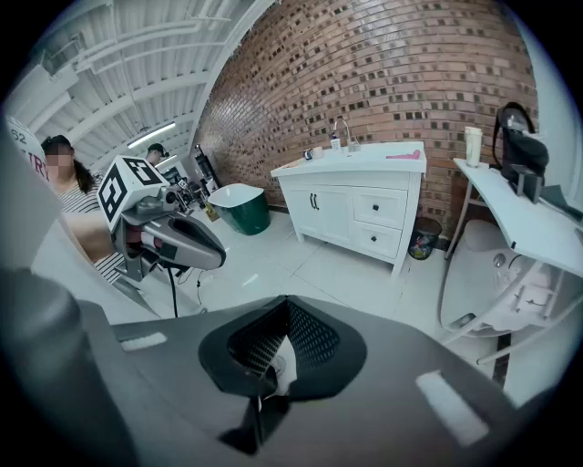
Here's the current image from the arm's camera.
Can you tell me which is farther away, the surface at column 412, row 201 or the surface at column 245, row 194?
surface at column 245, row 194
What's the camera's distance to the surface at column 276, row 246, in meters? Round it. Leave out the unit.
1.57
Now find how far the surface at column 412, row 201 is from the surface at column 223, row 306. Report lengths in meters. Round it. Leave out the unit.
1.53
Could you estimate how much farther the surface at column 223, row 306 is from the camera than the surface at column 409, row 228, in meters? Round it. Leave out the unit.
0.44
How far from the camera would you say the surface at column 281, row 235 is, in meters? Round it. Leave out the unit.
1.73
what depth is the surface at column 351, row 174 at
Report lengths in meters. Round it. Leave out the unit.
0.72
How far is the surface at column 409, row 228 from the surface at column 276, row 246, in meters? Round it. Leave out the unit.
1.27
